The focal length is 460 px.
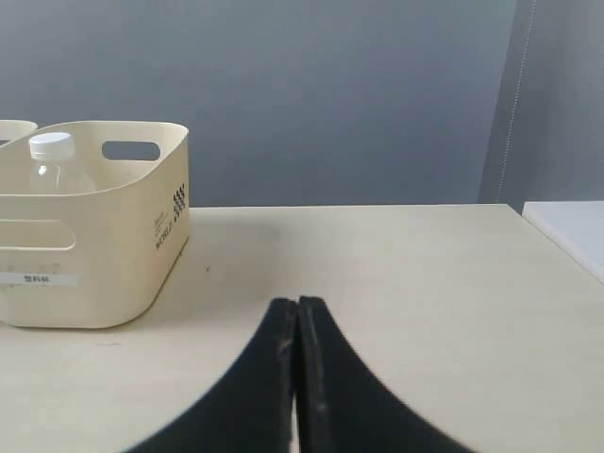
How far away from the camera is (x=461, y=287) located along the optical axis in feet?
1.654

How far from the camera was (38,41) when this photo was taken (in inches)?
29.66

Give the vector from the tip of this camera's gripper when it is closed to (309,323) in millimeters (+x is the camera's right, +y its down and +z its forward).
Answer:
(2, -7, -20)

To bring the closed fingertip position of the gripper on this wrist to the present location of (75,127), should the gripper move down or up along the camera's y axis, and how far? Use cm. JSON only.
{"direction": "up", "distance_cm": 13.1}

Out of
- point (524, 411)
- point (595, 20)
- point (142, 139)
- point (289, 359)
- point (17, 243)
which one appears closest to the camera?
point (289, 359)

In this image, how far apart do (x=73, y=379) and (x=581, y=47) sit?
840mm

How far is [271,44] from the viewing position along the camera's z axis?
0.785 m

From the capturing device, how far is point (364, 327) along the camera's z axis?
443 mm

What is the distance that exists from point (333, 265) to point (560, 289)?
24.3 cm

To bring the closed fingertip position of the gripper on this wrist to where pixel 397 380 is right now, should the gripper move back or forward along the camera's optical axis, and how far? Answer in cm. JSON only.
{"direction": "forward", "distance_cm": 26.4}

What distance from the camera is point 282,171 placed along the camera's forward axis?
34.74 inches

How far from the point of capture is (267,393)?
7.5cm

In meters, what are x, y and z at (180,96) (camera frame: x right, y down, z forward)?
(-0.208, -0.190, 0.808)

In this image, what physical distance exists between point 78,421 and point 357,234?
1.234ft

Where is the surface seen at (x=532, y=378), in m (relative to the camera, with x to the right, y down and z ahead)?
(0.191, 0.143, 0.388)

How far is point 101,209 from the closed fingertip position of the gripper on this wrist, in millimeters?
313

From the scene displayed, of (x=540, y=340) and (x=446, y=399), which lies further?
(x=540, y=340)

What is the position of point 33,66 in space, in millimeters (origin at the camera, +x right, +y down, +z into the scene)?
(-437, -229, 769)

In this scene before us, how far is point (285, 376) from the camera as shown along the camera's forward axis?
81 millimetres

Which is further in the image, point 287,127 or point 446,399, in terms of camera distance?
point 287,127

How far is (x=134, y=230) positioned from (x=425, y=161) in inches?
24.78

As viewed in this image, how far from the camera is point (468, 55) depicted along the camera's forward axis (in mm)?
826

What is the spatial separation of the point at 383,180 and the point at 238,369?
33.44 inches

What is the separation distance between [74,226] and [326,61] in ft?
1.800

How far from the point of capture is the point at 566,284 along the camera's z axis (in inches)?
20.11

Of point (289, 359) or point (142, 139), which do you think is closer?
point (289, 359)

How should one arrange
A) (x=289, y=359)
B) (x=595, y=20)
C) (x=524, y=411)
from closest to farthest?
(x=289, y=359) < (x=524, y=411) < (x=595, y=20)
